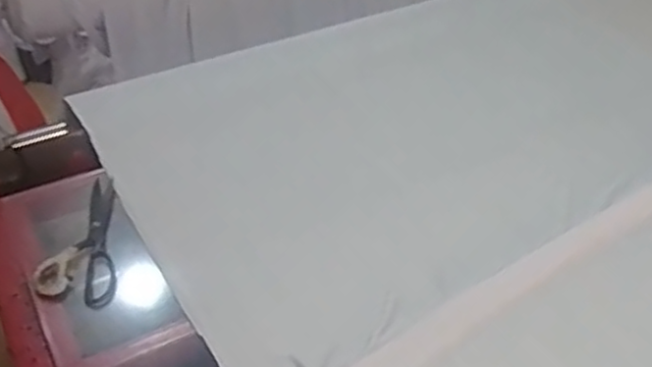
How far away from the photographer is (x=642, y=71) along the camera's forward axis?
1.353 m

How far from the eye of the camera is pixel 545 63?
1324 mm

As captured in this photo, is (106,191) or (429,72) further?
(429,72)

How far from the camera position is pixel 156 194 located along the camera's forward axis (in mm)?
1089

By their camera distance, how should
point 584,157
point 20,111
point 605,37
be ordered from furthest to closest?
point 20,111
point 605,37
point 584,157

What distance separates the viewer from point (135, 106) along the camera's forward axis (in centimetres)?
120.9

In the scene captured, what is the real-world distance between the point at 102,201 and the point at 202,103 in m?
0.270

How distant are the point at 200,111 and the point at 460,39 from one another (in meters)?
0.493

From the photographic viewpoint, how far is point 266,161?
1.115 meters

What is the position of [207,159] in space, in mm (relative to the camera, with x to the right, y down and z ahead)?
(-191, -39, 1125)

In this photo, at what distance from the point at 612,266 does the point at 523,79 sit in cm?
41.6

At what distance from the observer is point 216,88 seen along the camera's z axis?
122.3 centimetres

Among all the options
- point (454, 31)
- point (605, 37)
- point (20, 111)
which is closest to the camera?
point (454, 31)

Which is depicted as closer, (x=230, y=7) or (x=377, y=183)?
(x=377, y=183)

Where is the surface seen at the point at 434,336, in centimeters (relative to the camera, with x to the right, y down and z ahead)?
(13.0, 18.3, 83.7)

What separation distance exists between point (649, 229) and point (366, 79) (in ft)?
1.633

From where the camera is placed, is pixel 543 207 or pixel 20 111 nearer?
pixel 543 207

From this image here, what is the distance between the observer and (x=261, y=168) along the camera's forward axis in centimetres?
111.2

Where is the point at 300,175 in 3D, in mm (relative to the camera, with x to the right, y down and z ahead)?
(-39, -13, 1094)

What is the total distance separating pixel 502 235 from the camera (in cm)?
99.7

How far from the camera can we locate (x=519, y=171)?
1076mm

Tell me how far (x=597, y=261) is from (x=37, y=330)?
741 millimetres

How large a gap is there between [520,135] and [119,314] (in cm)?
67.7
